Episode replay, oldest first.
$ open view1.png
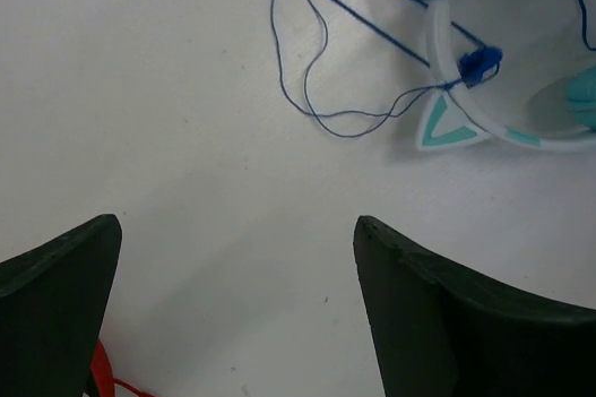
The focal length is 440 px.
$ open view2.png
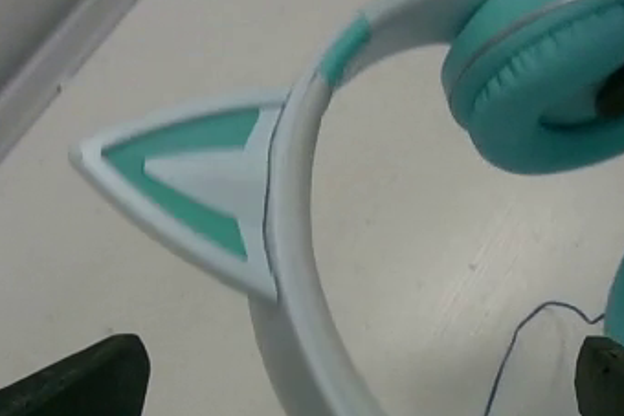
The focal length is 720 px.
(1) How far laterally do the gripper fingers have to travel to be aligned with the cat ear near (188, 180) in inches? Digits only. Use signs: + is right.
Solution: -1.4
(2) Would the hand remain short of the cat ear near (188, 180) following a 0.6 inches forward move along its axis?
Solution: Yes.
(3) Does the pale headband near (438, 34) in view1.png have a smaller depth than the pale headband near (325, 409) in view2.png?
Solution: No.
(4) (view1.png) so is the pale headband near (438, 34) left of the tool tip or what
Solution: No.
